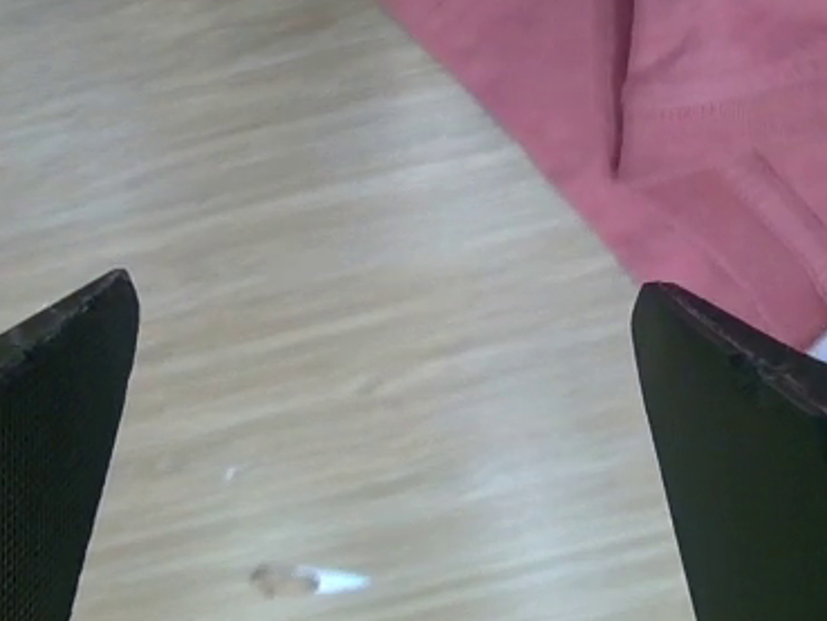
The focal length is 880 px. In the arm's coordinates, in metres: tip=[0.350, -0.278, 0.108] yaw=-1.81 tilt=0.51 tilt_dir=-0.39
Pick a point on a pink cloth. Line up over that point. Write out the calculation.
Pink cloth: pixel (785, 3)
Where the gripper would land: (367, 135)
Error right in the picture: about 0.107 m
Error up in the picture: about 0.033 m
Picture right, in the arm's axes = (cos(yaw), sin(yaw)) = (cos(-1.81), sin(-1.81)) = (-0.237, -0.972)
Picture up, in the arm's axes = (-sin(yaw), cos(yaw)) = (0.972, -0.237)
Move = error right * picture right + error up * picture up = 0.107 * (-0.237, -0.972) + 0.033 * (0.972, -0.237) = (0.007, -0.112) m
New position = tip + move = (0.350, -0.278) + (0.007, -0.112) = (0.357, -0.390) m
Length of the move = sqrt(0.007^2 + (-0.112)^2) = 0.112 m
Already lined up (within 0.02 m)? 0.112 >= 0.02, so no
